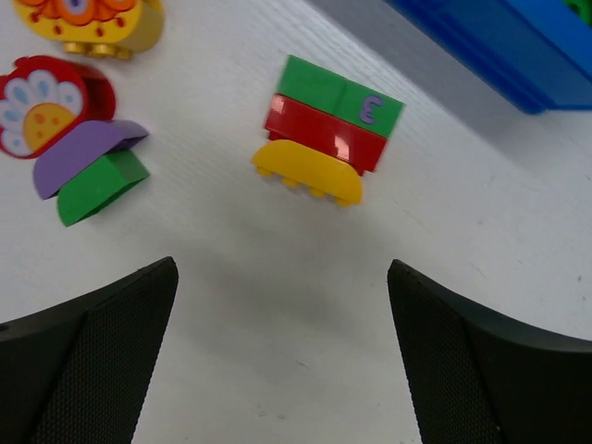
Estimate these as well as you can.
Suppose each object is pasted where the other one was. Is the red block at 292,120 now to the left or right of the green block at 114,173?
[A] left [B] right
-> [A]
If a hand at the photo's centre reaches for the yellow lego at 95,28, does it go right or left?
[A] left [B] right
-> [A]
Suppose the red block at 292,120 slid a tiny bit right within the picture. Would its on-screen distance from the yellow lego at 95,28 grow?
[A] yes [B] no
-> [A]
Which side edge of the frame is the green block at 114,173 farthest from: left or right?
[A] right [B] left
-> [A]
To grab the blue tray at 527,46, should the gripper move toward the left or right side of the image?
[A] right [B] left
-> [A]
